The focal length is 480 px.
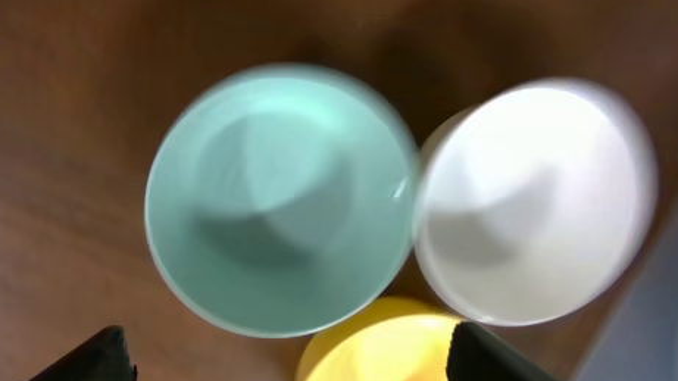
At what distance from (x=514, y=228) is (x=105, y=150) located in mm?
235

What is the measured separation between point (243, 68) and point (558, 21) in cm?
17.9

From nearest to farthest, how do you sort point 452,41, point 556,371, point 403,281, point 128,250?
1. point 128,250
2. point 452,41
3. point 403,281
4. point 556,371

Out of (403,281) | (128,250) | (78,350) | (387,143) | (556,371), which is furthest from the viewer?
(556,371)

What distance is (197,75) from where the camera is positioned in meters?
0.24

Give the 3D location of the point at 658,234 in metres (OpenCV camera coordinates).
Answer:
(0.202, 0.028, 0.322)

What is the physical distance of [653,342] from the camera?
1.096 feet

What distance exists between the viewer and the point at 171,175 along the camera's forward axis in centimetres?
22.7

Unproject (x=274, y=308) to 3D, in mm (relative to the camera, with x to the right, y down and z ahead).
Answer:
(-33, 59, 237)

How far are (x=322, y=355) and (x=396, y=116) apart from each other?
0.13 m

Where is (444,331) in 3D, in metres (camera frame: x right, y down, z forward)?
(0.062, 0.085, 0.295)

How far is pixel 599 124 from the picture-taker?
0.24 metres

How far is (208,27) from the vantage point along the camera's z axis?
0.762ft

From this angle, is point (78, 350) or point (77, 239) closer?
point (78, 350)

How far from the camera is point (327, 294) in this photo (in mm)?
243

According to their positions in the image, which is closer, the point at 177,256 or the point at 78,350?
the point at 78,350

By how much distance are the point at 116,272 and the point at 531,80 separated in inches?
9.99

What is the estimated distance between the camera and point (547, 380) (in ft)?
0.24

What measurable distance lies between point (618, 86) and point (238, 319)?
25.5 centimetres

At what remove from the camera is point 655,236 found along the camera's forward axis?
1.057ft

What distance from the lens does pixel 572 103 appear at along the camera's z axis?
23.9 centimetres

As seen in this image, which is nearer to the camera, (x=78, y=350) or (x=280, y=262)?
(x=78, y=350)

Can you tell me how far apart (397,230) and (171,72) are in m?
0.14
